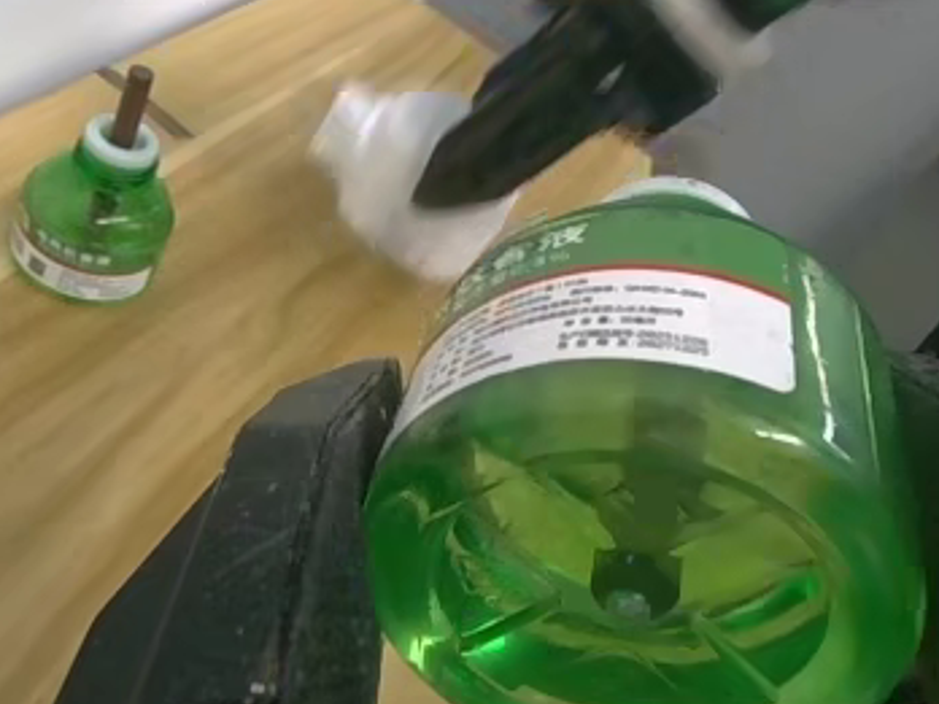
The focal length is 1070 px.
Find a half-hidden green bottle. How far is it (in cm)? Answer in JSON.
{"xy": [640, 508], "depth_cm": 8.0}
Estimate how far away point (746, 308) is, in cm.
8.3
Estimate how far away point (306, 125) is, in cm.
44.9
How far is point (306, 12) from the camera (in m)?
0.52
